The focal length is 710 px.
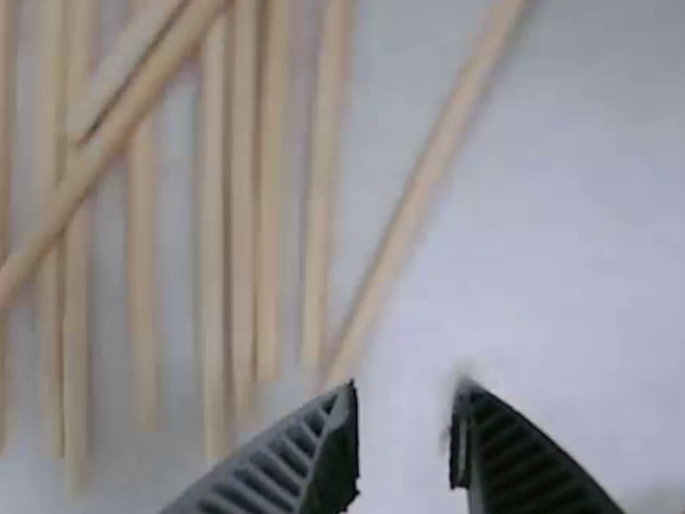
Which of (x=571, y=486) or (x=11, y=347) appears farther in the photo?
(x=11, y=347)

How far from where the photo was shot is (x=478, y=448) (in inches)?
4.39

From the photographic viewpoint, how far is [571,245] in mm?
163

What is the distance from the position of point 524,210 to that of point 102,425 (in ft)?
0.40

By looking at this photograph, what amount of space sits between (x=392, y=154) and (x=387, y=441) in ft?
0.25

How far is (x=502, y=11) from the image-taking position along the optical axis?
0.15m

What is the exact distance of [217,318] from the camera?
17.5cm

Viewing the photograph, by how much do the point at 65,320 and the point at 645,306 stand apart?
0.14 metres

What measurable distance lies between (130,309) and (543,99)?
4.26 inches

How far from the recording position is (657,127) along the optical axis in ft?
0.50

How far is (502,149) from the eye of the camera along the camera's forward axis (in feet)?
0.51

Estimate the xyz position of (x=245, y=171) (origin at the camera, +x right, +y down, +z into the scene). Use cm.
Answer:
(-2.2, -1.9, 16.3)

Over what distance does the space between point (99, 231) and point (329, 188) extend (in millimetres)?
55

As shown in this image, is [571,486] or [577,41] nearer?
[571,486]

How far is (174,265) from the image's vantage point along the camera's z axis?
172 millimetres

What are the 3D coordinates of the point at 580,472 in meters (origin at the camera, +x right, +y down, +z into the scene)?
(0.035, 0.032, 0.102)

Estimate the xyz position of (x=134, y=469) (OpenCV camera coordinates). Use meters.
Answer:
(-0.056, 0.057, 0.194)

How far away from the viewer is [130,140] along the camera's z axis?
0.16 meters

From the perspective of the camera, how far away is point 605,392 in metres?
0.18

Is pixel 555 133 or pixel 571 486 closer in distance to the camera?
pixel 571 486

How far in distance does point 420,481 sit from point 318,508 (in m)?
0.09
